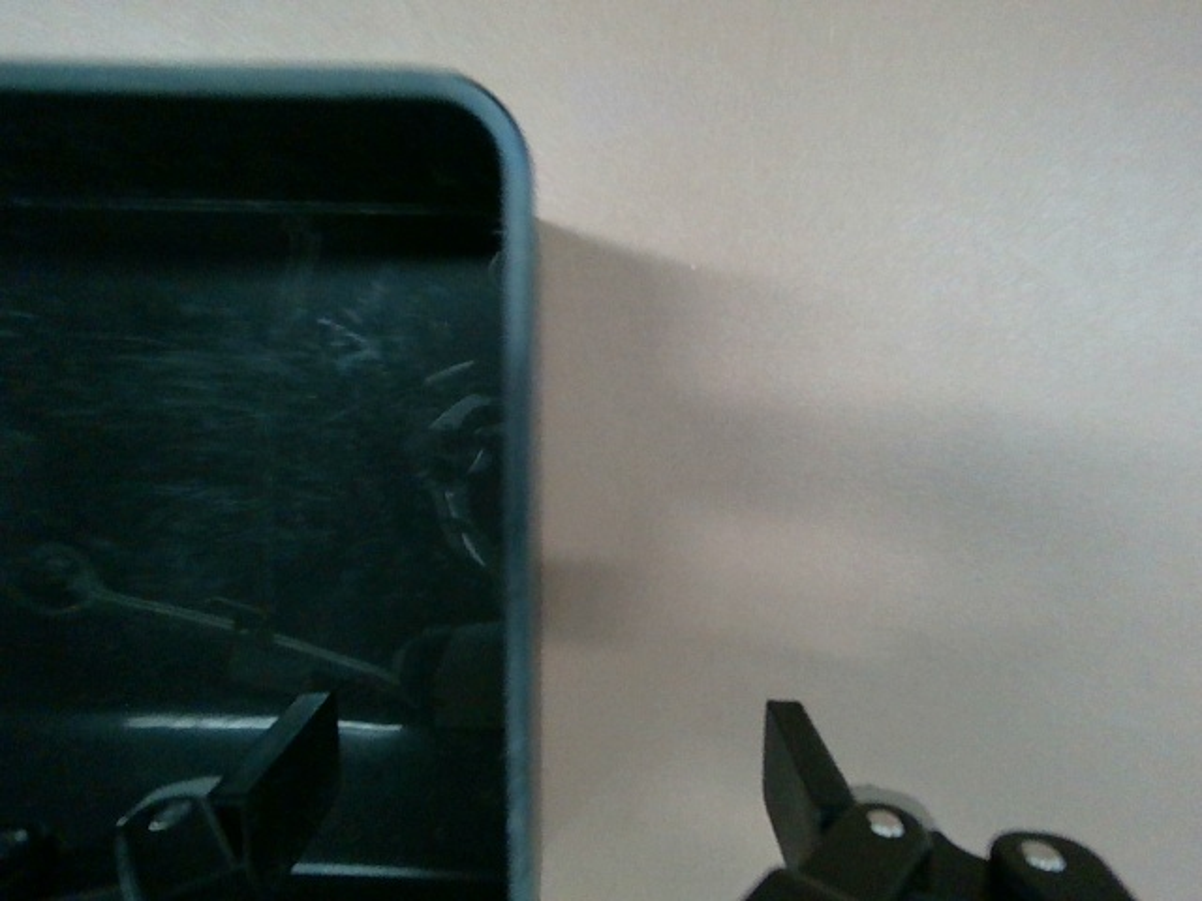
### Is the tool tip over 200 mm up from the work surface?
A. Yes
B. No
B

